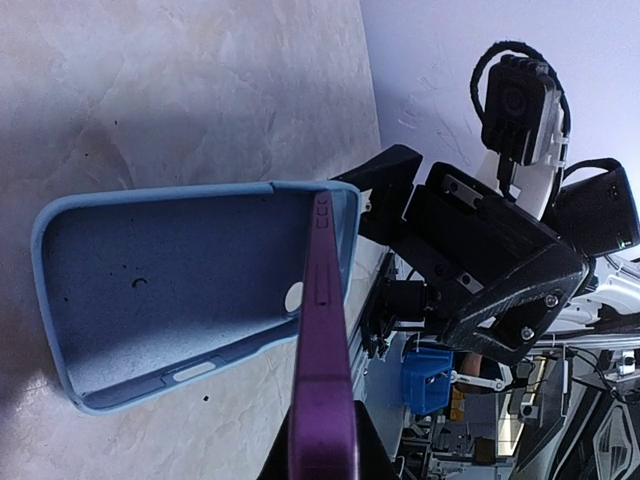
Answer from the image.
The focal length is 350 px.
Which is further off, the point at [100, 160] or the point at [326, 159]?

The point at [326, 159]

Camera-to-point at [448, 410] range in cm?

About 360.7 cm

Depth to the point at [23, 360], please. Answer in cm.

About 8.0 cm

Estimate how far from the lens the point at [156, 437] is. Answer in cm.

About 13.1 cm

